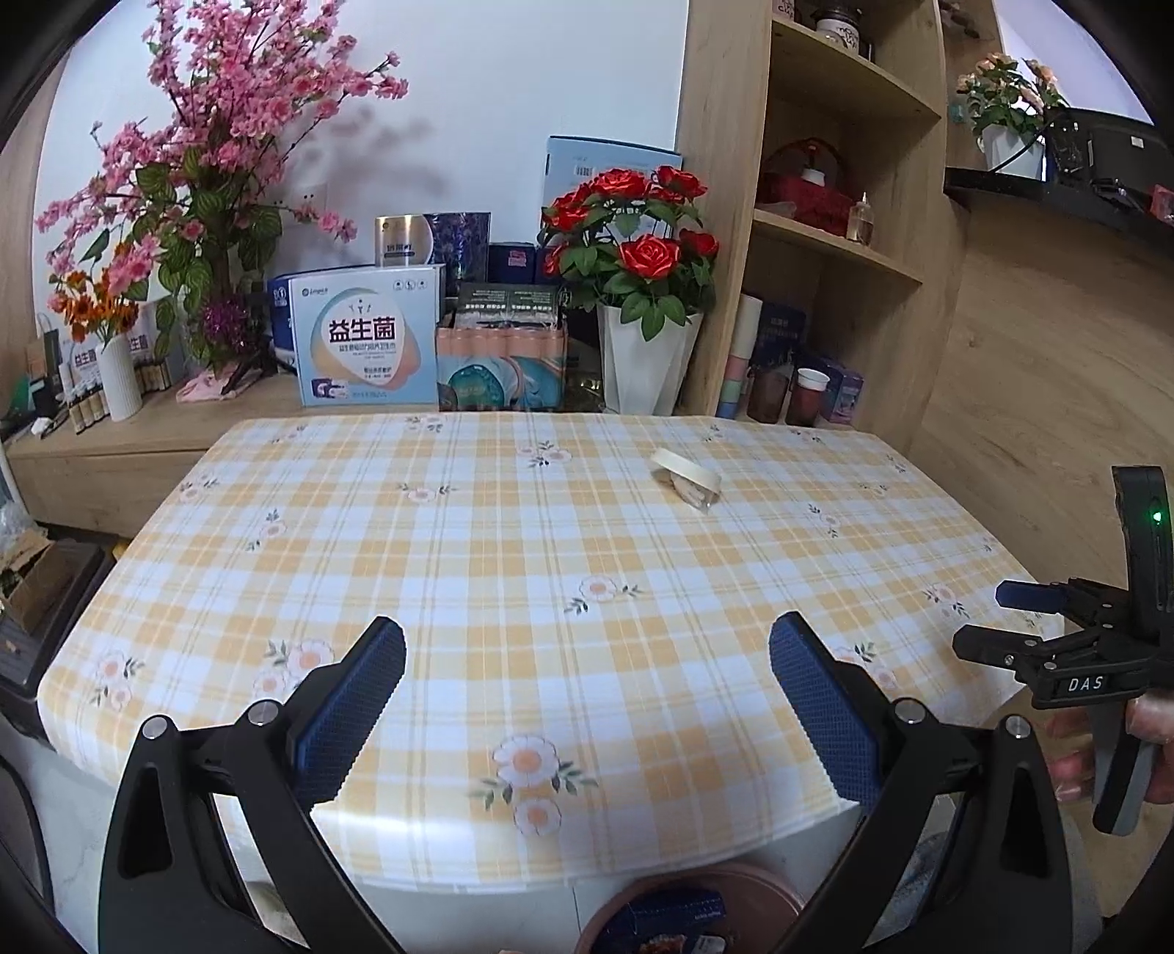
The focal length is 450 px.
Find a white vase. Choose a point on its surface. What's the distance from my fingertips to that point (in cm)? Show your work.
Where the fingertips would meet: at (583, 605), depth ≈ 13.1 cm
White vase: at (642, 372), depth ≈ 69.9 cm
Forward = object depth - fingertip depth = 69.9 - 13.1 = 56.8 cm
Right of the fingertips ≈ 9.3 cm
Down from the fingertips ≈ -21.8 cm
Straight-line distance = √(forward² + right² + down²) = √(56.8² + 9.3² + (-21.8)²) = 61.5 cm
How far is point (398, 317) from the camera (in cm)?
64.9
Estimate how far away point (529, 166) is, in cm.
77.0
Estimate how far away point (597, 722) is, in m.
0.266
